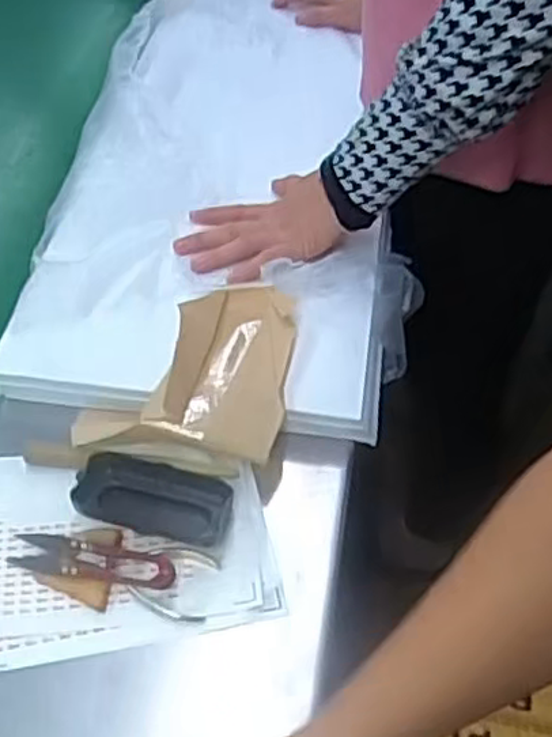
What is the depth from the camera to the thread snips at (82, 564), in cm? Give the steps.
Edge pixels: (8, 557), (175, 580)
Actual size across the view ≈ 11.6 cm
Apparent size = √((175 - 8)² + (580 - 557)²) = 169 px
Focal length ≈ 850 px
Distance = focal length × actual size / apparent size = 850 × 11.6 / 169 = 58.3 cm
